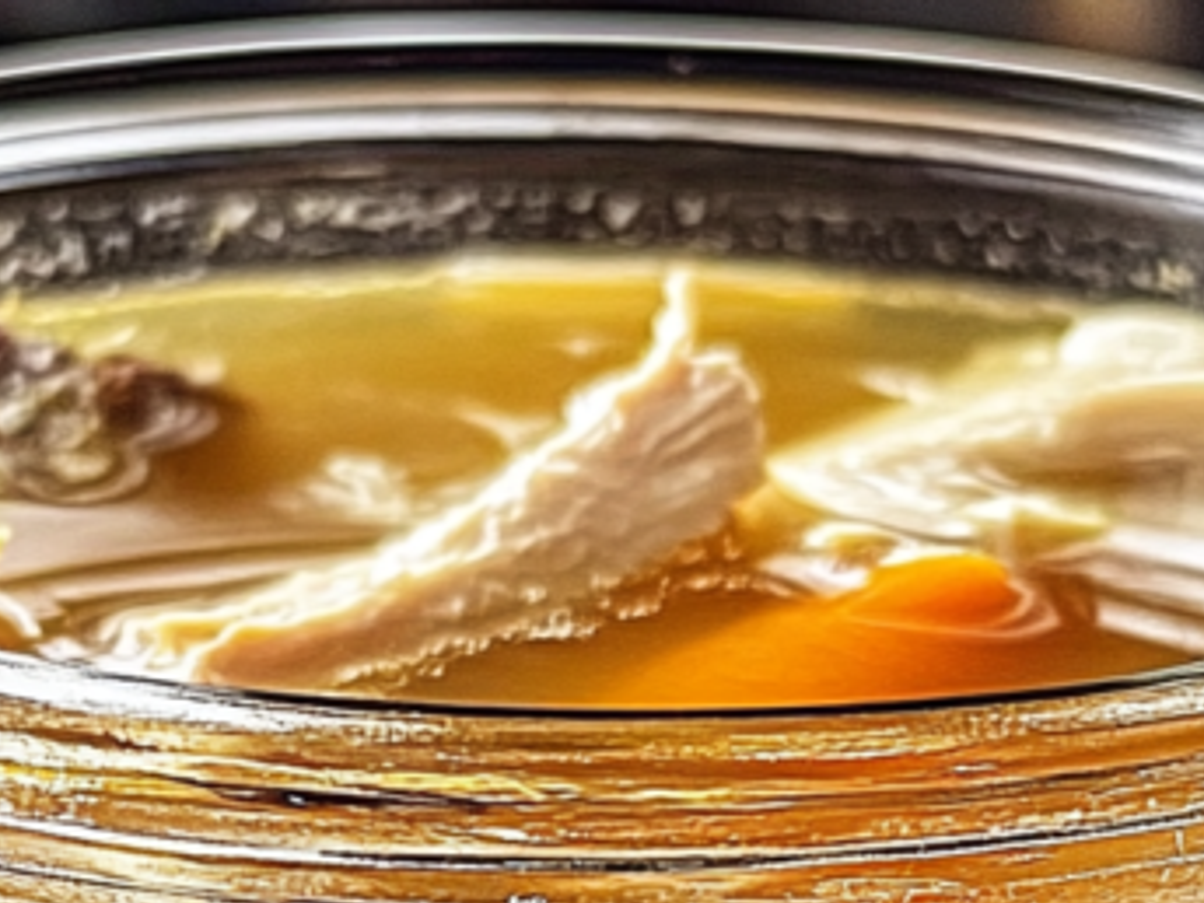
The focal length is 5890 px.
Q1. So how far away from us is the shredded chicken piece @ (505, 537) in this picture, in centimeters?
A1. 30 centimeters

